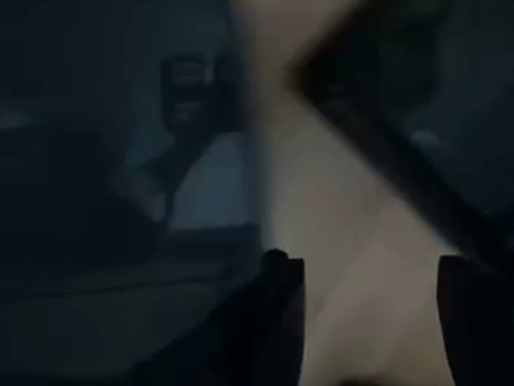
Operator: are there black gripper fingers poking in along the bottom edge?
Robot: yes, two of them
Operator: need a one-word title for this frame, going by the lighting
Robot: Dim
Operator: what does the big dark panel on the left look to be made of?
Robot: glass or glossy plastic
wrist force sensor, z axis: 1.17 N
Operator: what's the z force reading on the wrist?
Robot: The wrist force sensor reads 1.17 N on z.
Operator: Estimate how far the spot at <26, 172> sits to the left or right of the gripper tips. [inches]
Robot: left: 5.5 inches
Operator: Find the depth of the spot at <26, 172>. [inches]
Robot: about 8.5 inches
